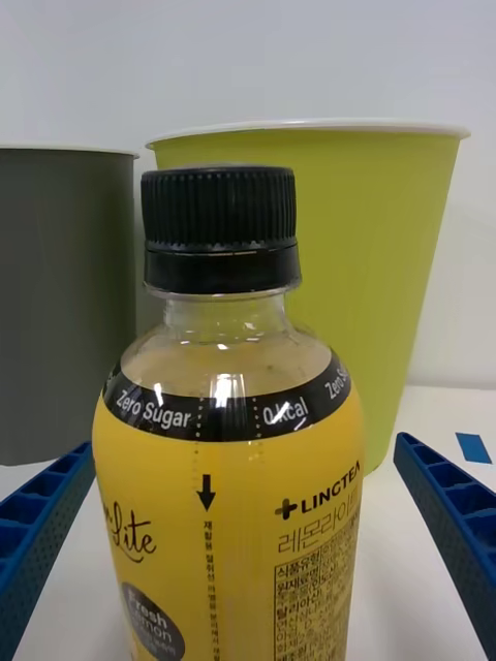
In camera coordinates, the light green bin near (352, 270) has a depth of 220 millimetres.
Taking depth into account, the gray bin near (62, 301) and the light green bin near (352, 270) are 199 millimetres apart.
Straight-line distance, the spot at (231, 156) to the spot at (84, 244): 138 millimetres.
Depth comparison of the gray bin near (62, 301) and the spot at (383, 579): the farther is the gray bin near (62, 301).
